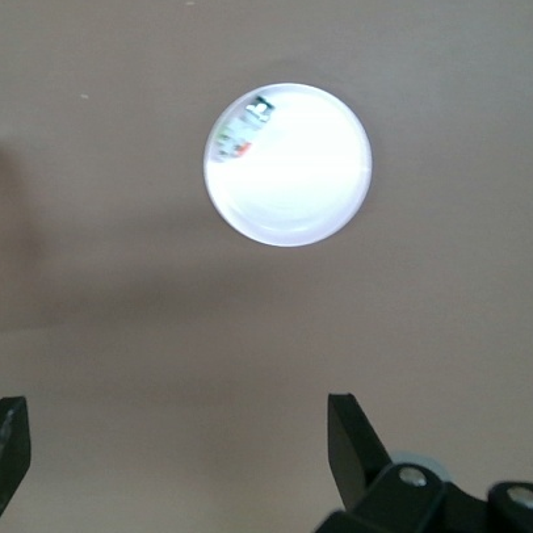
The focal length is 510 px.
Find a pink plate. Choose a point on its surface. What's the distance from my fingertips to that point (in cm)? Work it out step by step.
Where the fingertips would meet: at (178, 404), depth ≈ 16.4 cm
Pink plate: at (301, 184), depth ≈ 59.0 cm
Forward = object depth − fingertip depth = 59.0 − 16.4 = 42.6 cm
Right of the fingertips ≈ 11.5 cm
Down from the fingertips ≈ -10.1 cm
Straight-line distance = √(forward² + right² + down²) = √(42.6² + 11.5² + (-10.1)²) = 45.3 cm
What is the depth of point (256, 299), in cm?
62.4
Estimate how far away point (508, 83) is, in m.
0.539
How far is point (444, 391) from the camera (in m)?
0.601
